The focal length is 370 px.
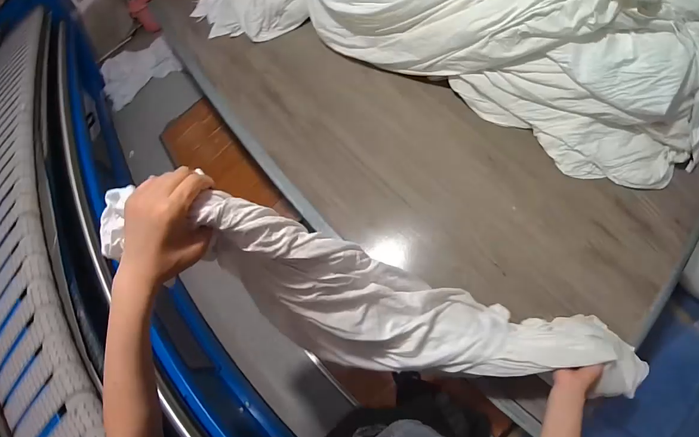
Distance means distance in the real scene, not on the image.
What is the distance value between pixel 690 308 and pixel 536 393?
1.134 meters

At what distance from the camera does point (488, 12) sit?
74.9 cm

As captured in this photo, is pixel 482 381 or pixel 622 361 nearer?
pixel 622 361

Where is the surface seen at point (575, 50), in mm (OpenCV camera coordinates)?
(541, -425, 716)

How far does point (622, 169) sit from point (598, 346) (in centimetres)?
56.3

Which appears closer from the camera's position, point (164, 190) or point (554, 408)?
point (164, 190)

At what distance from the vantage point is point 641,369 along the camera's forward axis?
586 millimetres

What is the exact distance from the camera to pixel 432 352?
22.62 inches

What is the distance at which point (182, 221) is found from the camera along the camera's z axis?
34.3 cm

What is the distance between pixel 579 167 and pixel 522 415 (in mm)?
660

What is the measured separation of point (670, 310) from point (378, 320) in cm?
143.5

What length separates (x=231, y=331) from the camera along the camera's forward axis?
4.598 feet

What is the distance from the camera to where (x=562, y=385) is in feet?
1.607

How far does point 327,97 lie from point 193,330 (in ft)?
3.084

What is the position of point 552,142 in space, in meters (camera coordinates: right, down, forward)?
(0.540, -0.207, 0.868)

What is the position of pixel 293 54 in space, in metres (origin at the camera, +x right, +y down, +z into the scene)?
(-0.212, -0.541, 1.146)

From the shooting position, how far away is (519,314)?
2.462 feet

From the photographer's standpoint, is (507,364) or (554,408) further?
(507,364)

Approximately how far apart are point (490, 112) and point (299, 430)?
50.00 inches

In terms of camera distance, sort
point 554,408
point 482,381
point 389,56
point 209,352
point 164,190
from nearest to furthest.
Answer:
point 164,190
point 554,408
point 482,381
point 389,56
point 209,352

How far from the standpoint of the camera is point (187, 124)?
1818mm

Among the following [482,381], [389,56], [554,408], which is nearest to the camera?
[554,408]

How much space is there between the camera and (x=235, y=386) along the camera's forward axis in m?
1.214
